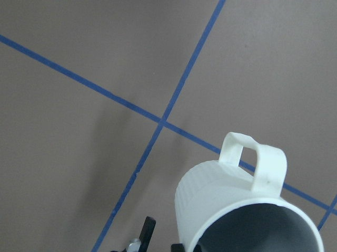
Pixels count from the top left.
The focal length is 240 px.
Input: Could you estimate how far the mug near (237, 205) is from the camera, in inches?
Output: 5.4 in
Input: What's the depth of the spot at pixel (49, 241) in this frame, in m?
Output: 0.438 m
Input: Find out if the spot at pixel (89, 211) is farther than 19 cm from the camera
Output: yes
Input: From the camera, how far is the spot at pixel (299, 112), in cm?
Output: 46.4 cm
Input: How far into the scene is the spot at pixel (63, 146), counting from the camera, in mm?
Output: 421 mm
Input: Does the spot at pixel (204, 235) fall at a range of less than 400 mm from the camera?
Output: yes
